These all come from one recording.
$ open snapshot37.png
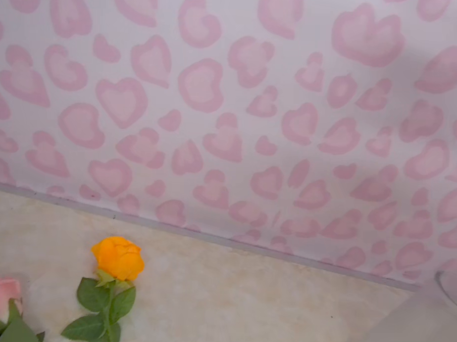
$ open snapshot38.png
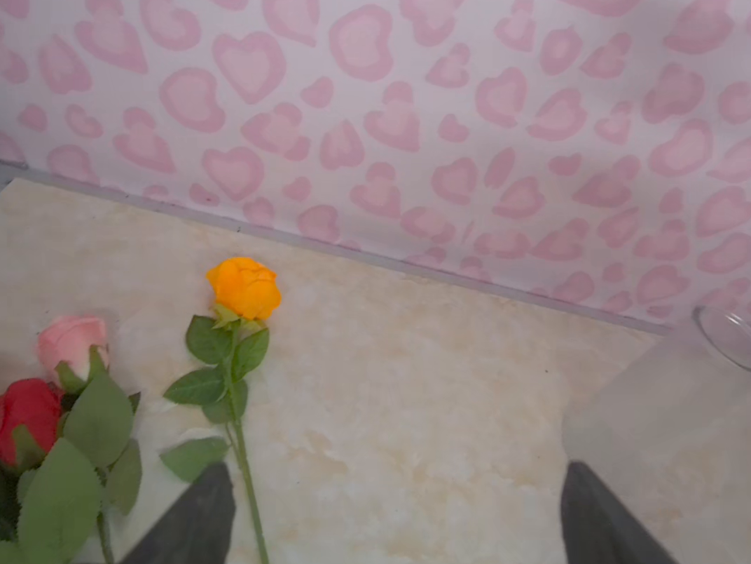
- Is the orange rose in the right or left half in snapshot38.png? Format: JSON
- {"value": "left"}
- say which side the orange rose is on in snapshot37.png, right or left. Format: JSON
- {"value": "left"}
